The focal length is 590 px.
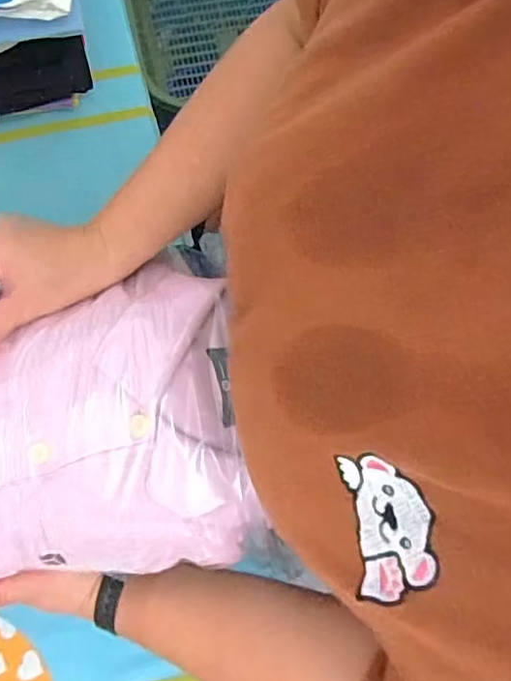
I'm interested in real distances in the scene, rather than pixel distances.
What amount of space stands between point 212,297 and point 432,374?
18.7cm

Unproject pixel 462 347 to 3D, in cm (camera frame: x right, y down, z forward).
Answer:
(6.7, 0.0, 21.7)

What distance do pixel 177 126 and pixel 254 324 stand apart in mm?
158

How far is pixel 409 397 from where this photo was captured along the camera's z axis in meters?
0.231

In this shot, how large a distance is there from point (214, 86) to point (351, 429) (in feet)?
0.777

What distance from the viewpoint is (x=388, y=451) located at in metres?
0.231

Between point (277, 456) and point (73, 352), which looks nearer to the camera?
point (277, 456)

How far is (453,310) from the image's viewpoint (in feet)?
0.726

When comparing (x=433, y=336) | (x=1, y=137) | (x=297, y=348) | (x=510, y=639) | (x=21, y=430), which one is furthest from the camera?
(x=1, y=137)

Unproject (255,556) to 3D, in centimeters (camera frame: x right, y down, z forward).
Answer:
(-0.5, 12.7, 39.3)

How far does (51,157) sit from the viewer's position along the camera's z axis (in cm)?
58.5

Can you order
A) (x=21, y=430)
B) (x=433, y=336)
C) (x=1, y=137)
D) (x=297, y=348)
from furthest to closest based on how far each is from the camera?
1. (x=1, y=137)
2. (x=21, y=430)
3. (x=297, y=348)
4. (x=433, y=336)

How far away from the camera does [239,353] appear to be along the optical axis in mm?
316

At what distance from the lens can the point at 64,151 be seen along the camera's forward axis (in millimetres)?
588

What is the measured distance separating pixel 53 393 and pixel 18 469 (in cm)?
4.9

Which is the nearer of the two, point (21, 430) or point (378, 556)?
point (378, 556)

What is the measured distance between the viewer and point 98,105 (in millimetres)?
593

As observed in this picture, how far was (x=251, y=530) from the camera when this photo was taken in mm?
393

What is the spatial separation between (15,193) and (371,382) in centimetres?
47.8

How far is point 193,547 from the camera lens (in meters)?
0.385

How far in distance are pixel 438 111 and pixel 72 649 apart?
0.512 meters

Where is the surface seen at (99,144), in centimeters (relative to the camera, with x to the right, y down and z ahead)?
(-16.9, -21.4, 59.7)
